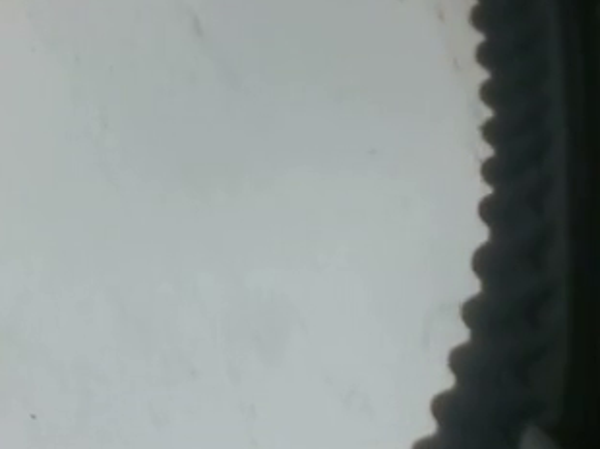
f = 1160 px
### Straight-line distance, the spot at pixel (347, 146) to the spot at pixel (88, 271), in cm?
9.9 centimetres

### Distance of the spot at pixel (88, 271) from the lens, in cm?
35.2 centimetres

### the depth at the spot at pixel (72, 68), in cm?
35.7 centimetres

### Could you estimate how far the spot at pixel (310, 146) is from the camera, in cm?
38.8 centimetres

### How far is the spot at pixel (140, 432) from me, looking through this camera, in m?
0.352 metres

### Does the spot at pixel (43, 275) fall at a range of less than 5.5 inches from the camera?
no

